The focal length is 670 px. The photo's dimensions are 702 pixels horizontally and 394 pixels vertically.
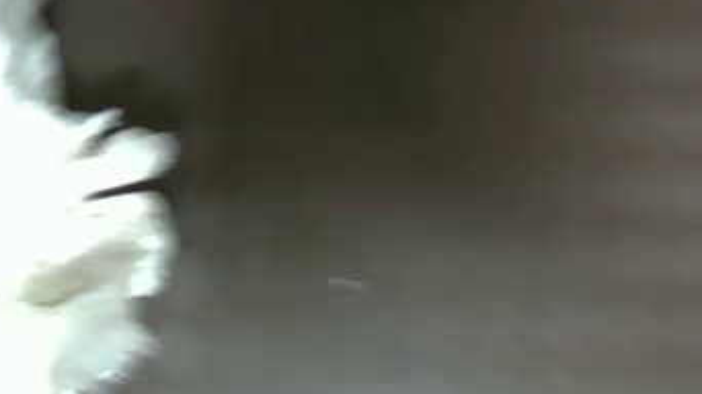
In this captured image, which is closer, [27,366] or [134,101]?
[27,366]

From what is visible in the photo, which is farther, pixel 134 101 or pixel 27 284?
pixel 134 101

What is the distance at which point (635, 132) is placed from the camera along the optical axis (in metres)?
0.169

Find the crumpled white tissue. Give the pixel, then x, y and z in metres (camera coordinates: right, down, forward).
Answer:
(31,208), at (-0.065, 0.002, 0.134)

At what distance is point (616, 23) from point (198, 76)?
0.339ft

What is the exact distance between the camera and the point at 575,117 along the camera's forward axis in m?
0.168

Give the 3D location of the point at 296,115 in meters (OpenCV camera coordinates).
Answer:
(-0.013, -0.019, 0.162)

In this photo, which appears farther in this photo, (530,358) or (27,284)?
(530,358)

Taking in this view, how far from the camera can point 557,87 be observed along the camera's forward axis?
0.167 m

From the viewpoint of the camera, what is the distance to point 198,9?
0.526 feet

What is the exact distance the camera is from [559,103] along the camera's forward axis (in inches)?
6.58

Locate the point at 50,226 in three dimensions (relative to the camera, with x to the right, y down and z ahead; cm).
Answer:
(-6.2, 0.6, 13.5)

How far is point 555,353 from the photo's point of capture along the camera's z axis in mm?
168

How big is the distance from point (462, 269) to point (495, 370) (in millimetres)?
27

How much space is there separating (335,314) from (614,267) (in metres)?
0.071

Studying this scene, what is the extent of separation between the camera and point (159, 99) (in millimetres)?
159

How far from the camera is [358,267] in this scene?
164mm
